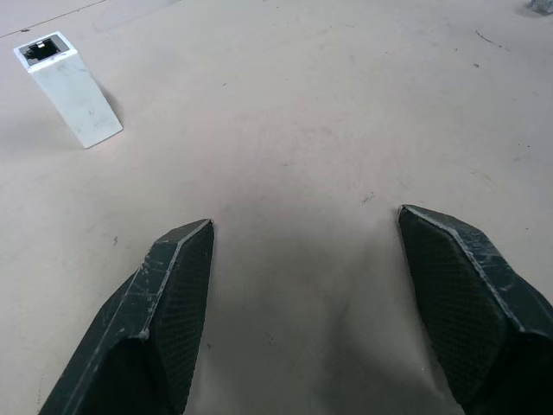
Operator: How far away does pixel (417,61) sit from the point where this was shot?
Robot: 14.5 cm.
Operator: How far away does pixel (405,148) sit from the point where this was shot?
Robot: 11.8 cm.
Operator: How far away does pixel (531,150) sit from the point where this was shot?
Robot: 11.1 cm.
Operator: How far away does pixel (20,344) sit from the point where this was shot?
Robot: 8.8 cm.
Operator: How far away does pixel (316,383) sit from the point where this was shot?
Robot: 8.0 cm.
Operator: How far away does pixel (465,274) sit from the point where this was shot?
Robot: 6.6 cm.
